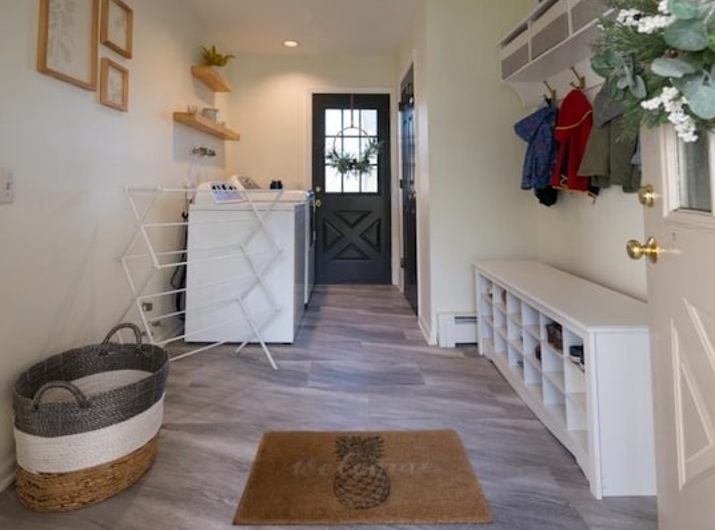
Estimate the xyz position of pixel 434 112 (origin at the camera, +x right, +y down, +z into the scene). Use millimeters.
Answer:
(525, -1042, 2965)

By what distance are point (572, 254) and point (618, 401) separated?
4.25 ft

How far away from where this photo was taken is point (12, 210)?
5.15 ft

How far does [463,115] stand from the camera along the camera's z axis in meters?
2.96

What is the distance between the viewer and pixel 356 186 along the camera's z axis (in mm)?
4877

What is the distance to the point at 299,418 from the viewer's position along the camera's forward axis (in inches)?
76.6

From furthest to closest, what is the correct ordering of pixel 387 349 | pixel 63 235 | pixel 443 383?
pixel 387 349 → pixel 443 383 → pixel 63 235

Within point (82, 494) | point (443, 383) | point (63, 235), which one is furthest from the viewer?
point (443, 383)

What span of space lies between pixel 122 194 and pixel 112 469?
59.6 inches

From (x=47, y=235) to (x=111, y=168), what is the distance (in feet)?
2.08

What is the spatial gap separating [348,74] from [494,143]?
7.84 ft

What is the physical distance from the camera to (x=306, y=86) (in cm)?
472

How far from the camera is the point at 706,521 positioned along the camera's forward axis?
34.7 inches

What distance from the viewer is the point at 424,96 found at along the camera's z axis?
3.09m

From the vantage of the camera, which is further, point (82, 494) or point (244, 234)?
point (244, 234)

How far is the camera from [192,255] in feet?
9.53

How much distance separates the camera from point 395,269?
4918 millimetres

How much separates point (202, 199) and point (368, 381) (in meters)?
1.77

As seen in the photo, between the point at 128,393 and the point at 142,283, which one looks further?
the point at 142,283

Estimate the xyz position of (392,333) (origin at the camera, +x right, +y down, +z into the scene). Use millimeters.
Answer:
(265, 512, 3231)

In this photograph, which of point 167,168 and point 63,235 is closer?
point 63,235

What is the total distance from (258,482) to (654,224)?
4.73 feet

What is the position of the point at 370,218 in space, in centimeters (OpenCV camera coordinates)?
(14, -53, 490)
